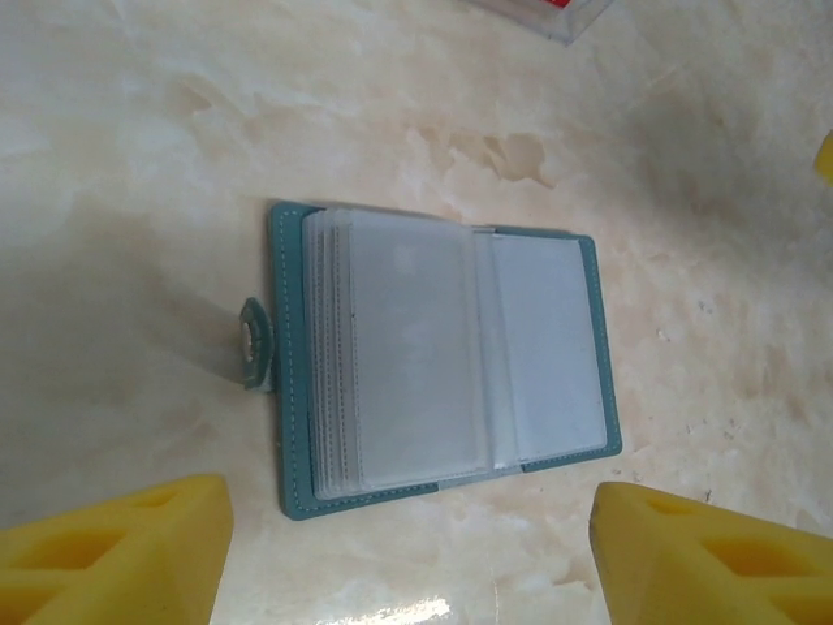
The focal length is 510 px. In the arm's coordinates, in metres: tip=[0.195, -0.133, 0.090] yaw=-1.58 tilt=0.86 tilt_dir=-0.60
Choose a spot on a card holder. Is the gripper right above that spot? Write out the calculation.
Card holder: pixel (443, 365)
Spot straight below the gripper: (271, 475)
Error right in the picture: about 0.059 m
Error up in the picture: about 0.039 m
Picture right, in the arm's axes = (cos(yaw), sin(yaw)) = (cos(-1.58), sin(-1.58)) = (-0.009, -1.000)
Picture up, in the arm's axes = (-sin(yaw), cos(yaw)) = (1.000, -0.009)
Move = error right * picture right + error up * picture up = 0.059 * (-0.009, -1.000) + 0.039 * (1.000, -0.009) = (0.038, -0.059) m
Target = tip + move = (0.195, -0.133) + (0.038, -0.059) = (0.233, -0.192) m
Length of the move = sqrt(0.038^2 + (-0.059)^2) = 0.070 m
Lined up (within 0.02 m)? 0.070 >= 0.02, so no
